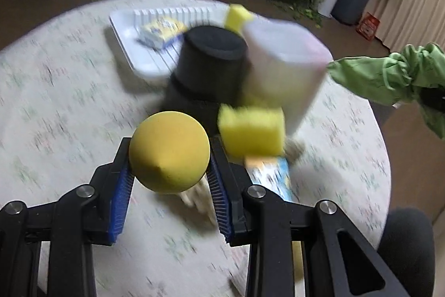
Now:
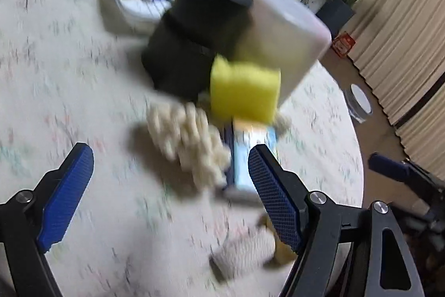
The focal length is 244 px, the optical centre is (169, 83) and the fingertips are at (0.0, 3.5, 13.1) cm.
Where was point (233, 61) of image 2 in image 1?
[237, 107]
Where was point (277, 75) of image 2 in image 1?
[278, 113]
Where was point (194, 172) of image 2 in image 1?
[209, 213]
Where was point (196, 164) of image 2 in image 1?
[210, 207]
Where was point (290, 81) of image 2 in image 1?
[298, 108]
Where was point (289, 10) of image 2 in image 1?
[284, 47]
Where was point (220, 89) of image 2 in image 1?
[228, 135]
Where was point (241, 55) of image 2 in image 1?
[246, 97]
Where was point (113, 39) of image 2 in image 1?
[132, 99]
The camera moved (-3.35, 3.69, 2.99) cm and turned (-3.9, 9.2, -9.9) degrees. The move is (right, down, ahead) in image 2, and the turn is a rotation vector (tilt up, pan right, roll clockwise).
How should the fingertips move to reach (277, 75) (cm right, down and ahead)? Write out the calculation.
Same point in image 1: (278, 113)
Lens distortion: small
Without the rotation = (278, 113) rotated by (3.9, -9.2, 9.9) degrees = (228, 109)
Disparity in x = 228 - 277 = -49 px
Pixels from centre = 228 - 169 = 59 px
Depth = (focal length × move right - pixels from centre × move ahead) / disparity = (244 × (-3.35) - 59 × 2.99) / (-49) = (-817.4 - 176.41) / (-49) = -993.81 / (-49) = 20.3 cm
Right of the camera ≈ 9.7 cm
Down from the camera ≈ -0.7 cm
Offset = (right, down, depth) - fingertips = (9.7, -0.7, 20.3) - (0.0, 3.5, 13.1) = (9.7, -4.2, 7.2) cm
Between the fingers? no
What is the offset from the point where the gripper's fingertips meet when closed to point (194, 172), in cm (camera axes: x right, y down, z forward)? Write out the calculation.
Same point in image 1: (209, 213)
Lens distortion: large, but it mostly cancels out here
Without the rotation = (209, 213) rotated by (3.9, -9.2, 9.9) degrees = (148, 193)
Disparity in x = 148 - 194 = -46 px
Pixels from centre = 148 - 169 = -21 px
Depth = (focal length × move right - pixels from centre × move ahead) / disparity = (244 × (-3.35) - (-21) × 2.99) / (-46) = (-817.4 - (-62.79)) / (-46) = -754.61 / (-46) = 16.4 cm
Right of the camera ≈ 1.8 cm
Down from the camera ≈ 6.3 cm
Offset = (right, down, depth) - fingertips = (1.8, 6.3, 16.4) - (0.0, 3.5, 13.1) = (1.8, 2.8, 3.3) cm
Between the fingers? no
